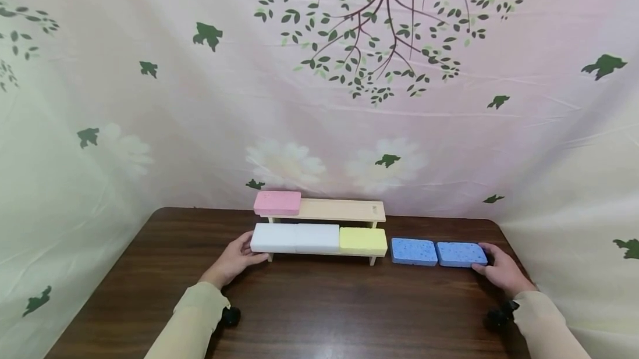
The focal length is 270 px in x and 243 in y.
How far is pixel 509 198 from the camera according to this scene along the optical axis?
68.0 cm

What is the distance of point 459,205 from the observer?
0.725 metres

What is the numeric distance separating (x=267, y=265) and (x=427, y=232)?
0.443 meters

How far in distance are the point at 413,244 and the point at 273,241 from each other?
1.143 ft

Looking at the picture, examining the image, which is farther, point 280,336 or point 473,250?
point 473,250

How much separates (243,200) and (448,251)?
21.58 inches

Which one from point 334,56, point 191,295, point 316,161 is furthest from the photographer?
point 316,161

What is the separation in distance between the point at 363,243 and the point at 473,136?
0.347 m

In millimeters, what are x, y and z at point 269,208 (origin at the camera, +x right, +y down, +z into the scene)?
(-115, 73, 617)

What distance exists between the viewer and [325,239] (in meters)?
0.616

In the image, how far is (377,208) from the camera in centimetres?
64.6

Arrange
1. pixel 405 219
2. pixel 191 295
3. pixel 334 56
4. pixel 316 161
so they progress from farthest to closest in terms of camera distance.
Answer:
1. pixel 405 219
2. pixel 316 161
3. pixel 191 295
4. pixel 334 56

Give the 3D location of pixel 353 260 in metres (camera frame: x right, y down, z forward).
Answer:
(0.086, 0.228, 0.672)

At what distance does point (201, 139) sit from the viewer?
59.2 cm

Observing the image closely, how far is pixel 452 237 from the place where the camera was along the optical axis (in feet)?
2.369

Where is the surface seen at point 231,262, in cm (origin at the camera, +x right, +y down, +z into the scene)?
(-18.3, 19.4, 56.2)

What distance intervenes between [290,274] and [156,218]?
0.452 metres

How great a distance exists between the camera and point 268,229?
63.1 centimetres

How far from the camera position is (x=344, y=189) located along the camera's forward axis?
664 millimetres

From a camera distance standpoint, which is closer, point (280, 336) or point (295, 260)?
point (280, 336)

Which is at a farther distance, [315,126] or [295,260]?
[295,260]

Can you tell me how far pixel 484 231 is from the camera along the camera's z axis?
749 mm

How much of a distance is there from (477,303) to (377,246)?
262mm
